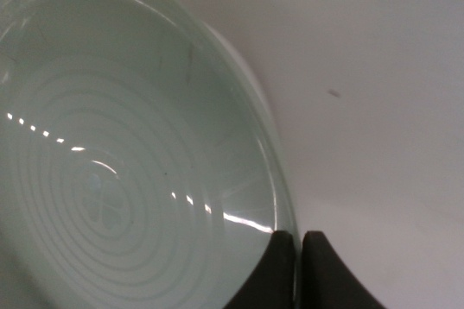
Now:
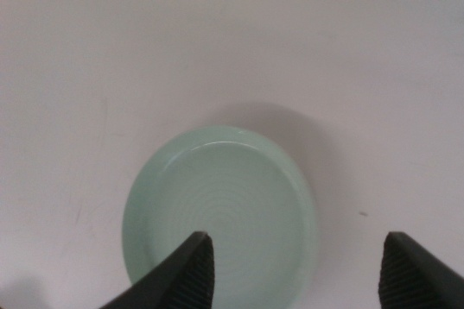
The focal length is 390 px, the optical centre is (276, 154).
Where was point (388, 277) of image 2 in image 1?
on the gripper
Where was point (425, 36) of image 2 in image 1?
out of view
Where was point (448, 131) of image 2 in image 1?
out of view
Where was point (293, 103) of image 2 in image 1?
out of view
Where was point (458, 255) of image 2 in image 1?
out of view
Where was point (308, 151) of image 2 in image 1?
[263, 27]
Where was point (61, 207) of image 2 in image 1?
out of view
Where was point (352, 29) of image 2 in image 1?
out of view
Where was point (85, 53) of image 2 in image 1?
out of view
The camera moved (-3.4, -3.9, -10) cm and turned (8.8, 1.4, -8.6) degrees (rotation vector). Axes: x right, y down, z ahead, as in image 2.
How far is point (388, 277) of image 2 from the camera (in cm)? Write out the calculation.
In image 1: it moves with the camera, so can't triangulate
Depth ≈ 11.1 cm
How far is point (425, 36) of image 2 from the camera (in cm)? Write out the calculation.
In image 1: out of view, so can't triangulate
Depth ≈ 33.3 cm
